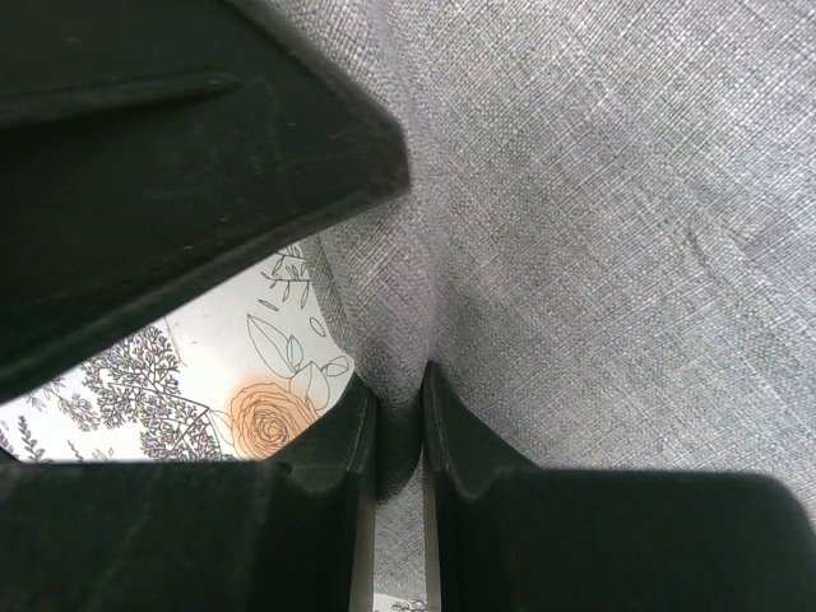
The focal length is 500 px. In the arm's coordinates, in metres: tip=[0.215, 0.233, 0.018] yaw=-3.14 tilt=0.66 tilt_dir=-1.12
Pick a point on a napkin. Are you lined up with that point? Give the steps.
Napkin: at (397, 426)
Spot straight below the gripper: (410, 368)
Offset right in the picture ~ 0.009 m, ignoring height (the point only appears left of the landing spot because of the viewpoint)
Offset up in the picture ~ 0.001 m
Picture right, in the arm's axes = (cos(yaw), sin(yaw)) = (cos(-3.14), sin(-3.14)) = (-1.000, -0.002)
Picture up, in the arm's axes = (-sin(yaw), cos(yaw)) = (0.002, -1.000)
Move = offset right * picture right + offset up * picture up = 0.009 * (-1.000, -0.002) + 0.001 * (0.002, -1.000) = (-0.009, -0.001) m
Target = tip + move = (0.215, 0.233) + (-0.009, -0.001) = (0.206, 0.232) m
Length of the move = sqrt((-0.009)**2 + (-0.001)**2) = 0.009 m
Lined up (within 0.02 m)? 0.009 < 0.02, so yes
